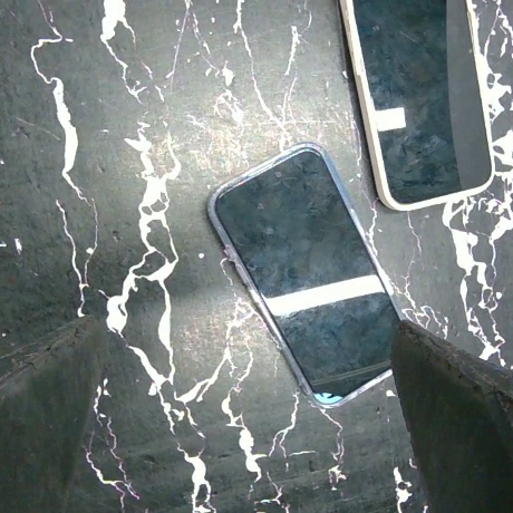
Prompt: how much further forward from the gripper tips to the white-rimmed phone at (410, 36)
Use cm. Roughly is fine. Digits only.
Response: 20

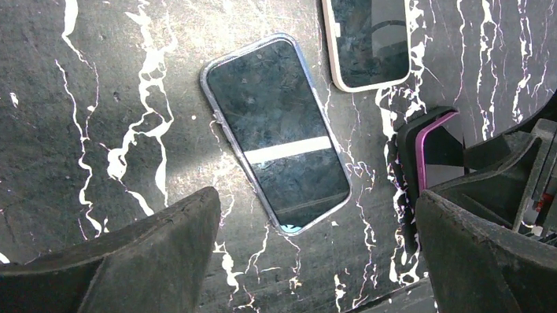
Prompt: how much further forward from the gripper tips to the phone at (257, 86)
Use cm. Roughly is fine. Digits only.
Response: 11

